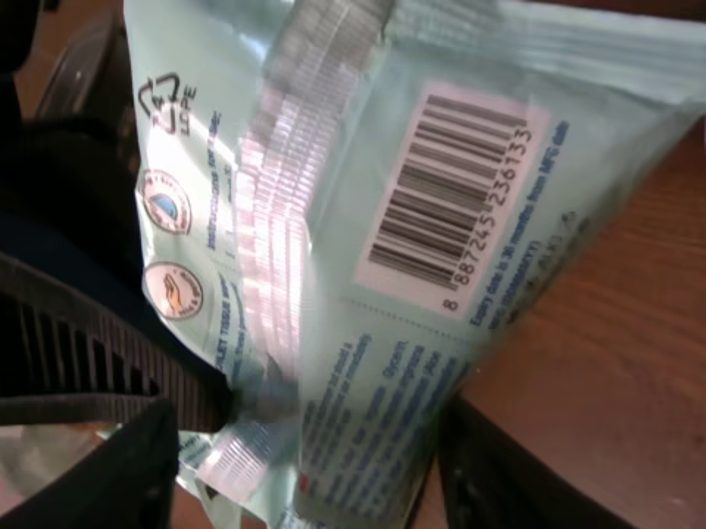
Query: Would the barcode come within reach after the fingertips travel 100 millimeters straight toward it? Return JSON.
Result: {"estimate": true}
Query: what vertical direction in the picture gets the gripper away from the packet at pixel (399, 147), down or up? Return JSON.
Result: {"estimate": "down"}
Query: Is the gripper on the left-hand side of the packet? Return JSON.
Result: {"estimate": true}
